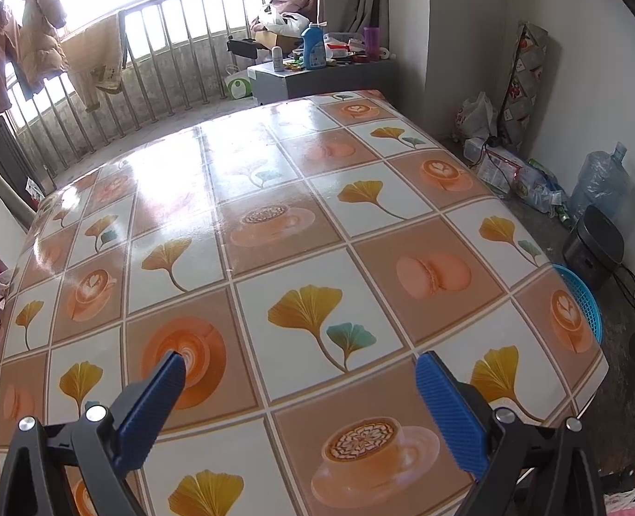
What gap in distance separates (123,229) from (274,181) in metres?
0.18

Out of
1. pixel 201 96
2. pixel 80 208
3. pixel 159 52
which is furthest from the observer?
pixel 201 96

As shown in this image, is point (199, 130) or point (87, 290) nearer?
point (87, 290)

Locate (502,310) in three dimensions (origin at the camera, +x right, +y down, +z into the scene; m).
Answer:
(0.143, 0.037, 0.182)

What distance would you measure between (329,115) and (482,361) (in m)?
0.39

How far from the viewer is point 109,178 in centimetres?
35.9

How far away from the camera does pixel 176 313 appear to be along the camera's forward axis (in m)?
0.20

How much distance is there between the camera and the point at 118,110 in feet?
5.29

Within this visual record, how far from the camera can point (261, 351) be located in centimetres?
17.6

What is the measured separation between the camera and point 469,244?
0.23 metres

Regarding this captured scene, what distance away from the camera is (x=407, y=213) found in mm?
254

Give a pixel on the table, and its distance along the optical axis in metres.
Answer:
[251, 207], 0.271 metres

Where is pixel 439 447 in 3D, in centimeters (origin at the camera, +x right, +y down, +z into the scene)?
(7.4, 10.8, 12.7)

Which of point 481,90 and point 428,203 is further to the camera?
point 481,90

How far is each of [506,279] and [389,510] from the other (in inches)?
7.54

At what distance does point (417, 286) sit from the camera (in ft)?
0.66

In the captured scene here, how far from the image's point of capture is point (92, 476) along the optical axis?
3.3 centimetres

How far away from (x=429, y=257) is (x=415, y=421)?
0.422 ft
